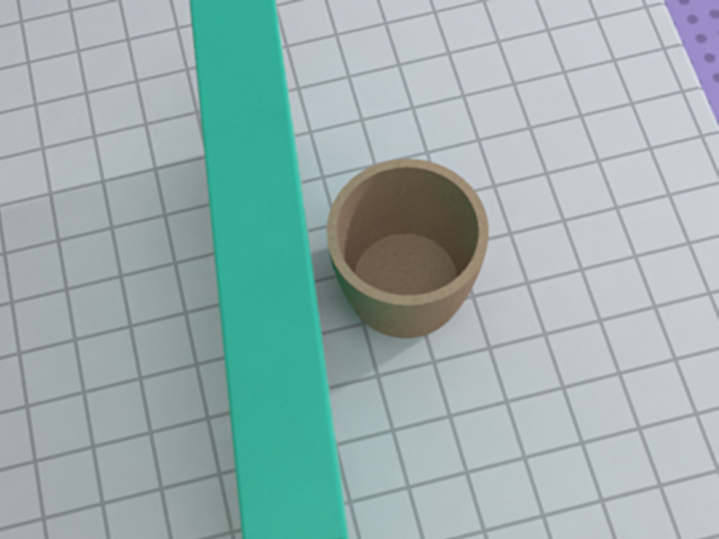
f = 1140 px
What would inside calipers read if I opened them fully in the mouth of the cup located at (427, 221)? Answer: ~2 inches
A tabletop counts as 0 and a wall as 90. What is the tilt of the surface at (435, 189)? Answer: ~86 degrees
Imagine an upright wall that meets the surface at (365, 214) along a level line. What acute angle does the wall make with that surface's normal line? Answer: ~83 degrees
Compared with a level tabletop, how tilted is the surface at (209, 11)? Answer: ~0 degrees
